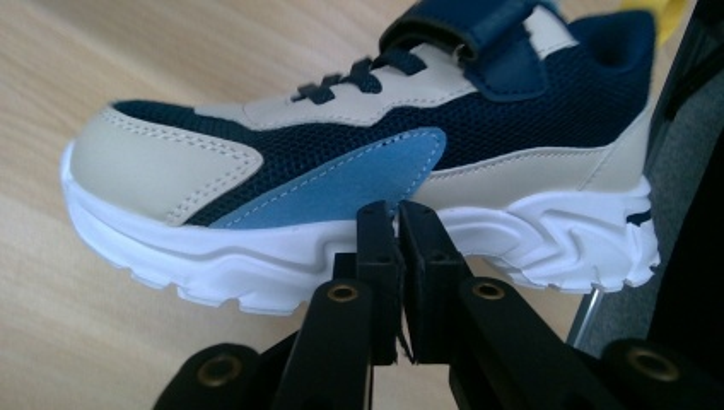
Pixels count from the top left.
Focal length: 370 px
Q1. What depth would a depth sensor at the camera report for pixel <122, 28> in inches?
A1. About 7.1 inches.

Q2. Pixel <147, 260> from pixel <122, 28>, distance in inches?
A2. About 5.6 inches.

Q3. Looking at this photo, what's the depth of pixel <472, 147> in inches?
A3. About 3.8 inches.

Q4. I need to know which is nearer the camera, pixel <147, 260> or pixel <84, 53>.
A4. Pixel <147, 260>.

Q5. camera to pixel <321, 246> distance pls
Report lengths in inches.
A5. About 4.2 inches.

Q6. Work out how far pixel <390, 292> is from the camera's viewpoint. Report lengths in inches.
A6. About 3.0 inches.

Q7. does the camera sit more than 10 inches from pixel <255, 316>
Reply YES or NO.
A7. NO.

